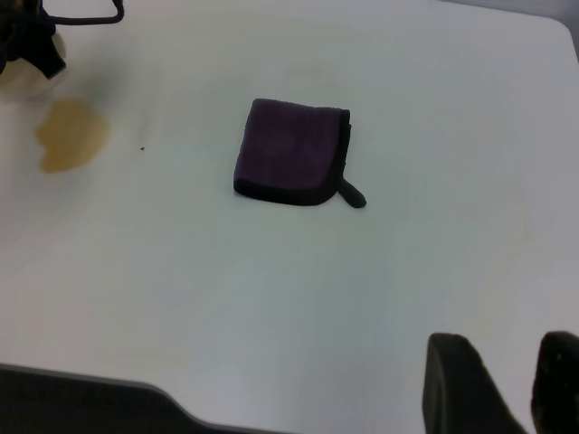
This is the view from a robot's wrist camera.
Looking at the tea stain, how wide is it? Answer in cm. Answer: about 7.4 cm
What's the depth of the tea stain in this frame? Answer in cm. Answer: about 58.6 cm
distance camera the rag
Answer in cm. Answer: about 57.8 cm
